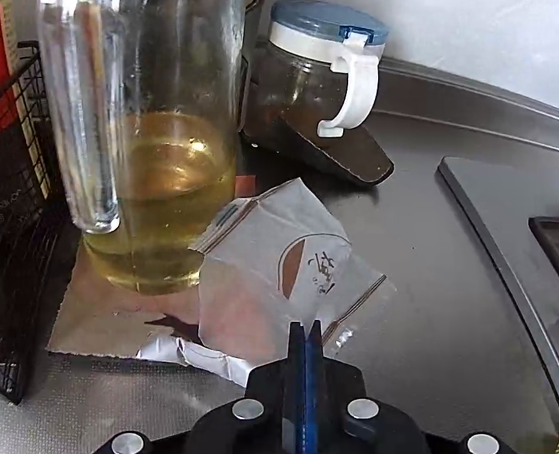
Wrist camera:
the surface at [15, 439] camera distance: 11.7cm
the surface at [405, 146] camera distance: 32.9cm
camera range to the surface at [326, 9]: 24.1cm
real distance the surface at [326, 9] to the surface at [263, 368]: 24.3cm
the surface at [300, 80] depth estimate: 24.1cm
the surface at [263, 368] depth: 9.9cm
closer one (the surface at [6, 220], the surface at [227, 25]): the surface at [227, 25]
